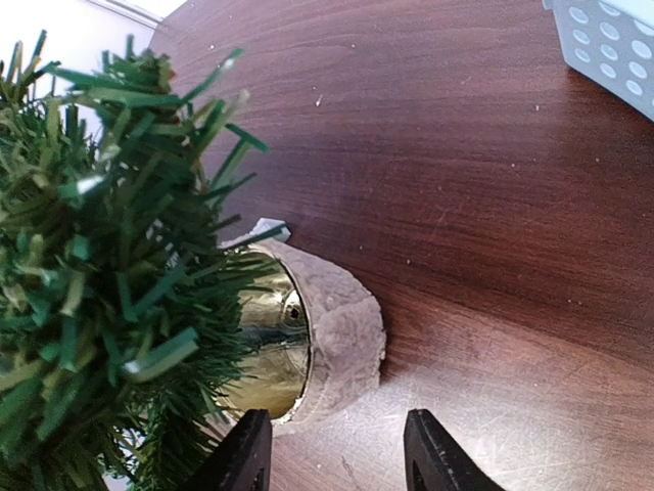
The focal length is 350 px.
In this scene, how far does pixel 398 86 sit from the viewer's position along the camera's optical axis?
0.687ft

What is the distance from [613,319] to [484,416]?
8.1 cm

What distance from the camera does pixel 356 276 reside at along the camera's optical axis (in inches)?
8.31

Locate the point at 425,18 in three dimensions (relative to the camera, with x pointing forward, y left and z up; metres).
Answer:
(0.201, -0.065, 0.156)

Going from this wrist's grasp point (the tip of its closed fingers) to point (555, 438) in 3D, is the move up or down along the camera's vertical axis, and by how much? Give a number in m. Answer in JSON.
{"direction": "down", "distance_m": 0.041}

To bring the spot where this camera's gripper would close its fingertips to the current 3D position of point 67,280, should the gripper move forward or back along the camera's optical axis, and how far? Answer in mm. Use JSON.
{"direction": "back", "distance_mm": 23}

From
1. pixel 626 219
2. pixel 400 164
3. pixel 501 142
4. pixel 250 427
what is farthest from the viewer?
pixel 400 164

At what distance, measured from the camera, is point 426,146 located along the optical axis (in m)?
0.193

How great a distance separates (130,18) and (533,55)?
855 mm

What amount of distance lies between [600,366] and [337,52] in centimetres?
27.1

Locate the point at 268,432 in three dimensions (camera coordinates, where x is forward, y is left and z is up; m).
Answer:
(0.091, 0.019, -0.056)

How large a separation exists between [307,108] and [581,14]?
0.673 feet

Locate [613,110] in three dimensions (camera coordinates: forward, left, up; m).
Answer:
(0.127, -0.143, 0.067)

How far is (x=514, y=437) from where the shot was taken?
141mm

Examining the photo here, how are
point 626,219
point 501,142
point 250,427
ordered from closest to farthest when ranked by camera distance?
1. point 250,427
2. point 626,219
3. point 501,142

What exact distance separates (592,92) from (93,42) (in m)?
0.883

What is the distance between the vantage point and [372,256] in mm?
207

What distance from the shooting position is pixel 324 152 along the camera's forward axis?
0.241m

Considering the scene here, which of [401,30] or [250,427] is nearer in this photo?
[250,427]

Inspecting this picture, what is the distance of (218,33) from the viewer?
15.31 inches

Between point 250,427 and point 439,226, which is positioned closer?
point 250,427

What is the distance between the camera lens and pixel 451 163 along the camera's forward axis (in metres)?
0.183

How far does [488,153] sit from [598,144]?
2.39 inches

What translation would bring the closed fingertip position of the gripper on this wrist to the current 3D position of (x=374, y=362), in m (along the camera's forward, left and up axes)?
(0.088, -0.021, -0.010)

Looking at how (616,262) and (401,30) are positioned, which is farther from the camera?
(401,30)

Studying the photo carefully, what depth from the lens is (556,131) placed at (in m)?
0.147

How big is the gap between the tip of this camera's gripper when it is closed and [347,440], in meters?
0.130
